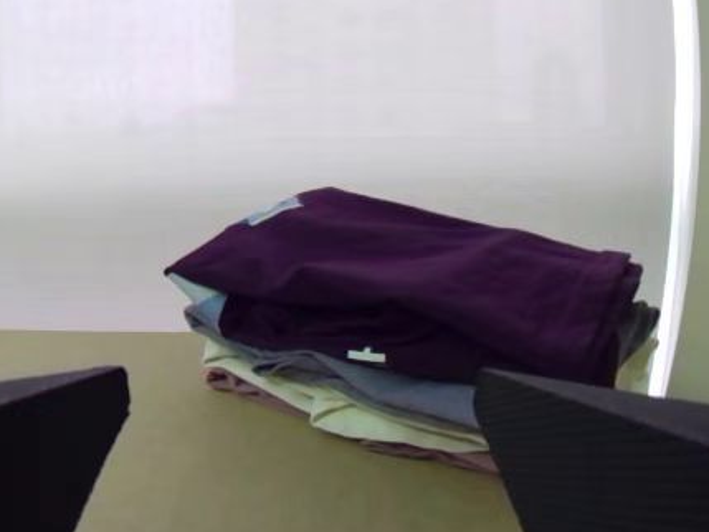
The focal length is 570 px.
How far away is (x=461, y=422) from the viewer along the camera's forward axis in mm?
301

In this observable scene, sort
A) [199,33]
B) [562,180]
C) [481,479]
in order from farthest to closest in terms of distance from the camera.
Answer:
[562,180] > [199,33] > [481,479]

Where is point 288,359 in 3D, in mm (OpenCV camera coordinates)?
(-44, 62, 374)

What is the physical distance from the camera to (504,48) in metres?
0.607

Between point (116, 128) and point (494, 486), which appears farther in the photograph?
point (116, 128)

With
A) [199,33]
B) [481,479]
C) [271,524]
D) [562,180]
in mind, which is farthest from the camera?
[562,180]

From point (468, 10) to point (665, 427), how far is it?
2.043 ft

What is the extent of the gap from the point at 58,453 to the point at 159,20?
58.7 cm

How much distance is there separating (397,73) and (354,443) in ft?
1.340

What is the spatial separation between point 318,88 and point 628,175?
0.411 metres

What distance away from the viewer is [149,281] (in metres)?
0.626

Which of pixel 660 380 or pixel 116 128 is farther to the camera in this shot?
pixel 660 380

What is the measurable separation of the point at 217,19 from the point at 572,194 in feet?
1.531

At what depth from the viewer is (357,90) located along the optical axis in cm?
60.1

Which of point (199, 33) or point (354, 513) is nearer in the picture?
point (354, 513)

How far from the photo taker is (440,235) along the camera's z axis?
0.396 m

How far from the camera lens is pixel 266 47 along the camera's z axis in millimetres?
576

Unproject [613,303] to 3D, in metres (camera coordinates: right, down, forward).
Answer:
(0.146, 0.022, 0.295)

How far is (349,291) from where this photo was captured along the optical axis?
34.0 cm

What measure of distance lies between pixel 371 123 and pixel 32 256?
428 millimetres

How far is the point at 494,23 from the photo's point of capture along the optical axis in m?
0.598

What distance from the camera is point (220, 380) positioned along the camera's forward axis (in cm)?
43.7

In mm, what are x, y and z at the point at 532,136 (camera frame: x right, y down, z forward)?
(214, -151, 640)
